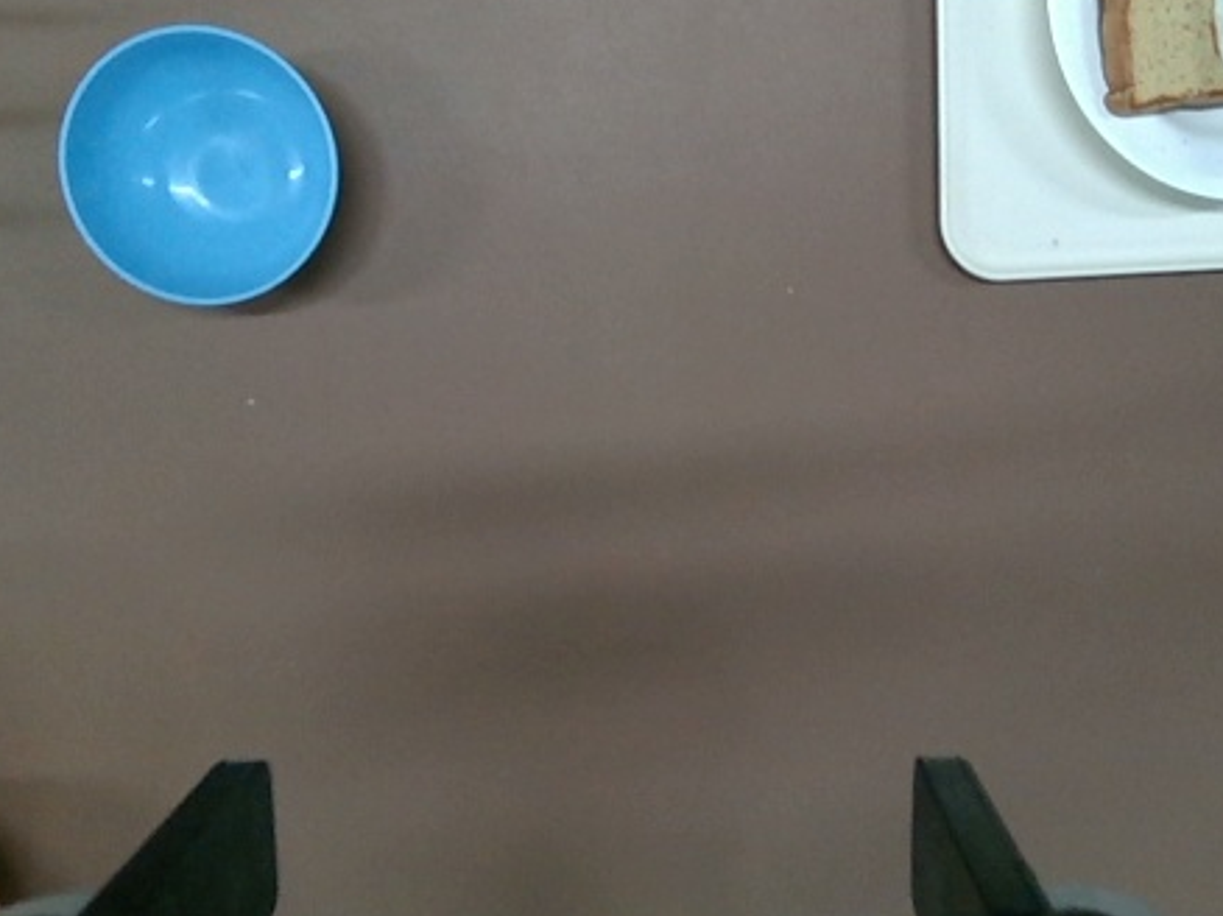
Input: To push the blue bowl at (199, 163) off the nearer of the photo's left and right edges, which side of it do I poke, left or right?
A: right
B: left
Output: A
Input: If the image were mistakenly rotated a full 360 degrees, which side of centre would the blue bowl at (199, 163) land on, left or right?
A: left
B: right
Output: A
